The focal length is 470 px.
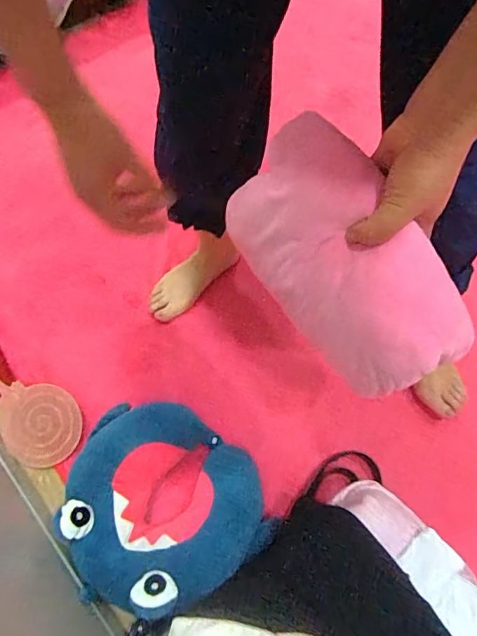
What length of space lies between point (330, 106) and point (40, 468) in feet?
3.595

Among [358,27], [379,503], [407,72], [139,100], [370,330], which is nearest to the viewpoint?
[370,330]

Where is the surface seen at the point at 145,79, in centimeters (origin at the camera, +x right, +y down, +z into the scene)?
(-26.9, -68.8, 134.6)

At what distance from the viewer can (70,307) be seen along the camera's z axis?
97.0 cm

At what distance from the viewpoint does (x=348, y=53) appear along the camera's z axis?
121.2 cm

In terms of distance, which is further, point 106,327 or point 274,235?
point 106,327

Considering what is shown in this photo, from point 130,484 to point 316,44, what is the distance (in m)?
1.151

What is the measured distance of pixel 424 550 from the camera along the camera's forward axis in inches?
22.96

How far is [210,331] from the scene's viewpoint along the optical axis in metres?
0.945

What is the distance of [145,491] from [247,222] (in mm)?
495

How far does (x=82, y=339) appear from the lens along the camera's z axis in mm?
922

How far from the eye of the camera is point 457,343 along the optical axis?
1.289 ft

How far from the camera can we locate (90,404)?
85.2 cm

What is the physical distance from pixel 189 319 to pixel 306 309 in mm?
506

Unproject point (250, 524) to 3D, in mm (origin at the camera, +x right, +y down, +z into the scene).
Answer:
(18, 326, 738)

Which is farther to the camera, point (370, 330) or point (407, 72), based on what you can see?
point (407, 72)

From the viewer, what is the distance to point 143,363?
90.9cm

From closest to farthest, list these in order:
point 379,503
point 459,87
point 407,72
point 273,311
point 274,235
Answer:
point 459,87
point 274,235
point 407,72
point 379,503
point 273,311

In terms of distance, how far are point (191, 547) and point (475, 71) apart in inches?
27.01

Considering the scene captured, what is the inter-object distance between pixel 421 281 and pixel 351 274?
5.9 cm

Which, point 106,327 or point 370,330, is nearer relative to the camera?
point 370,330

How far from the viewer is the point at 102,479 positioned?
75.1cm

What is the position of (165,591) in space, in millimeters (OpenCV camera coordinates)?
(-104, 388, 662)
